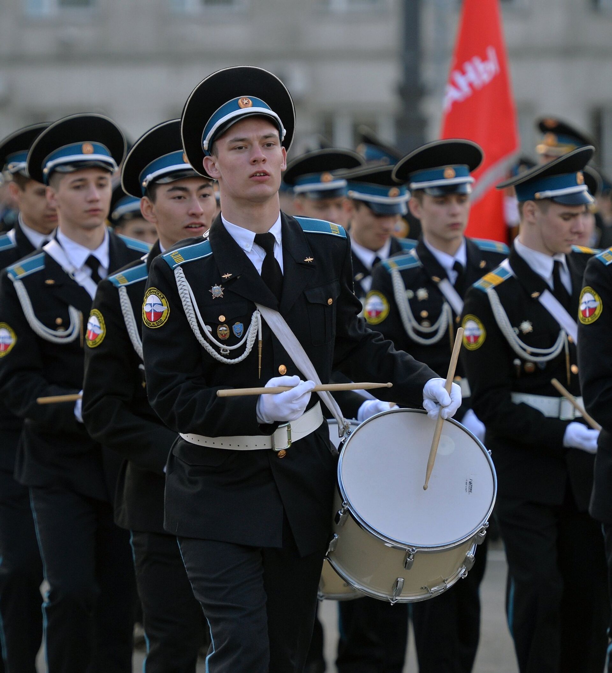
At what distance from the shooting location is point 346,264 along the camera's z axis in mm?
8195

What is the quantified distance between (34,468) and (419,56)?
49.6ft

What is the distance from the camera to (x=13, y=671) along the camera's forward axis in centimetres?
1048

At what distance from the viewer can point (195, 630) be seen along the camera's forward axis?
915 centimetres

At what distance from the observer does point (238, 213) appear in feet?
25.7

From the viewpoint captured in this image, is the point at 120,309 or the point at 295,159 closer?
the point at 120,309

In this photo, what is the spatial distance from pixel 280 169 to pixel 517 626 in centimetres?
323

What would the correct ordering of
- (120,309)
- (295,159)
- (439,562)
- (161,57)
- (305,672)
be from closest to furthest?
1. (439,562)
2. (120,309)
3. (305,672)
4. (295,159)
5. (161,57)

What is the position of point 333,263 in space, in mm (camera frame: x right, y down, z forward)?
(89, -239, 8070)

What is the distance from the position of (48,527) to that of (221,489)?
8.52ft

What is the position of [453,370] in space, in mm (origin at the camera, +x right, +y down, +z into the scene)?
(457, 105, 7660)

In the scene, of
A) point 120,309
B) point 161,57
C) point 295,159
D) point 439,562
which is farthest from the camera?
point 161,57

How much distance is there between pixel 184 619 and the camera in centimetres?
906

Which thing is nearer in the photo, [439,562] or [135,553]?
[439,562]

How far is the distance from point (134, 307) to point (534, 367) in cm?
197

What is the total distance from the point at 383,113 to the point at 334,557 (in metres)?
40.0

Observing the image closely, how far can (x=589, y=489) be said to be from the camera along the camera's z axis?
10180 millimetres

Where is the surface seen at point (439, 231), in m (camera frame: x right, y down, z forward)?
(0.66, -0.52, 12.17)

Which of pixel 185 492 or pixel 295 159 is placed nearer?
pixel 185 492

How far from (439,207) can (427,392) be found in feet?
15.0

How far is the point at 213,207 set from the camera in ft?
32.7

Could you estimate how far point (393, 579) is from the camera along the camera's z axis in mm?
7621

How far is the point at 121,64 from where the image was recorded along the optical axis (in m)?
47.9
